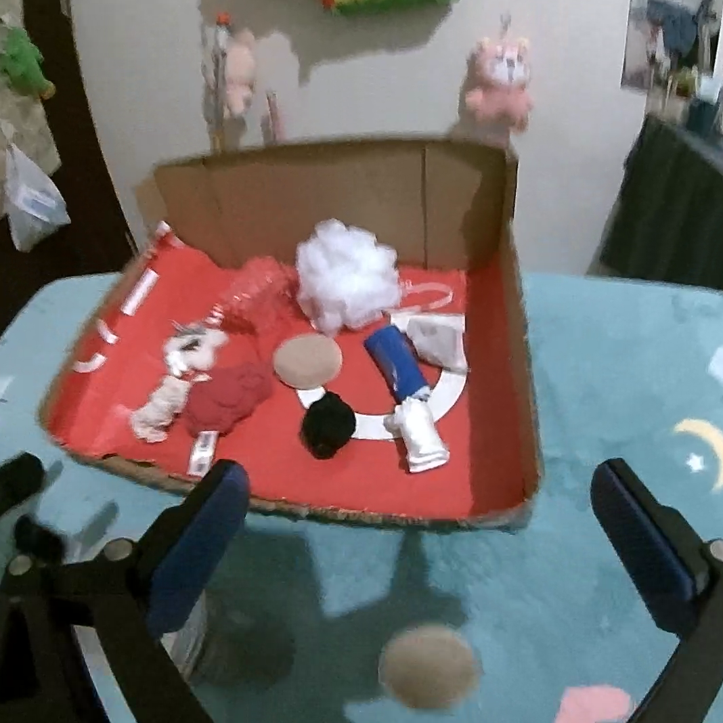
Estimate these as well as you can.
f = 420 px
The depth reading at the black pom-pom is 10in.
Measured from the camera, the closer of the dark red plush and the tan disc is the tan disc.
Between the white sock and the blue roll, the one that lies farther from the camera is the blue roll.
